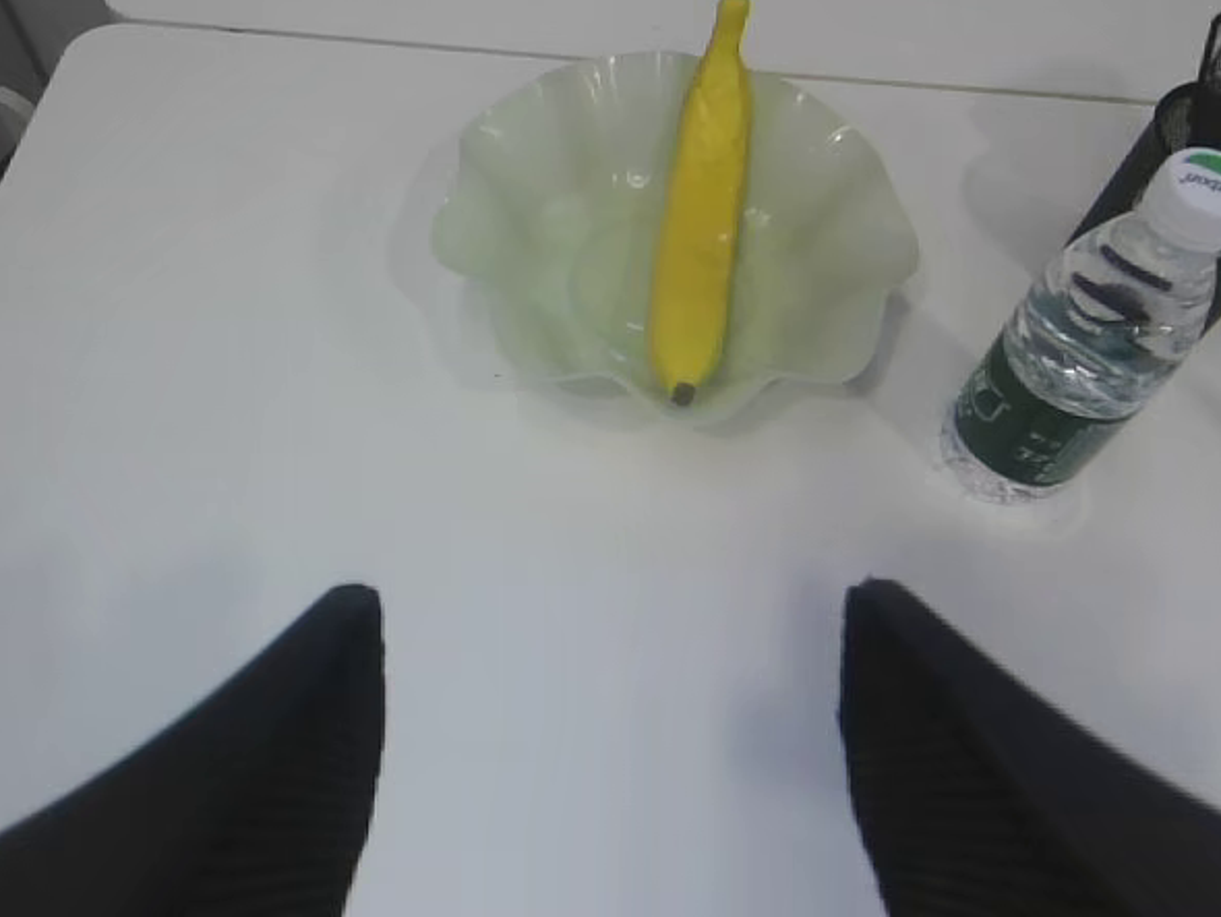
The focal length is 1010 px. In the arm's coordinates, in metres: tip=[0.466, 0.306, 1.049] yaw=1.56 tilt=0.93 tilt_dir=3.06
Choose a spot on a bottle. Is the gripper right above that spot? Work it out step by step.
Bottle: pixel (1079, 340)
Spot straight below the gripper: (525, 906)
Error right in the image ≈ 0.186 m
Error up in the image ≈ 0.174 m
Image right, in the arm's axes = (cos(yaw), sin(yaw)) = (cos(1.56), sin(1.56)) = (0.011, 1.000)
Image up, in the arm's axes = (-sin(yaw), cos(yaw)) = (-1.000, 0.011)
Move = error right · image right + error up · image up = 0.186 · (0.011, 1.000) + 0.174 · (-1.000, 0.011) = (-0.172, 0.188) m
New position = tip + move = (0.466, 0.306) + (-0.172, 0.188) = (0.294, 0.494) m
Distance to move = √((-0.172)² + 0.188²) = 0.255 m
Lined up (within 0.02 m)? 0.255 ≥ 0.02, so no
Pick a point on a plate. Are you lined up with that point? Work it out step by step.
Plate: pixel (530, 234)
Spot straight below the gripper: (525, 906)
Error right in the image ≈ -0.011 m
Error up in the image ≈ 0.296 m
Image right, in the arm's axes = (cos(yaw), sin(yaw)) = (cos(1.56), sin(1.56)) = (0.011, 1.000)
Image up, in the arm's axes = (-sin(yaw), cos(yaw)) = (-1.000, 0.011)
Move = error right · image right + error up · image up = -0.011 · (0.011, 1.000) + 0.296 · (-1.000, 0.011) = (-0.296, -0.008) m
New position = tip + move = (0.466, 0.306) + (-0.296, -0.008) = (0.170, 0.298) m
Distance to move = √((-0.296)² + (-0.008)²) = 0.296 m
Lined up (within 0.02 m)? 0.296 ≥ 0.02, so no
